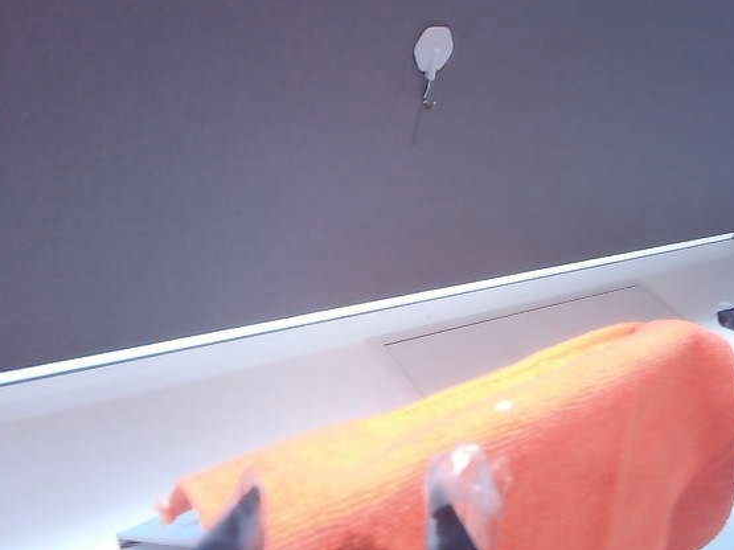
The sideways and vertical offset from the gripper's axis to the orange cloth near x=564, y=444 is 6.2 centimeters to the right and 6.9 centimeters down.
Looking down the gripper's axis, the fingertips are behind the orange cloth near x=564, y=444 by 8.4 centimeters.
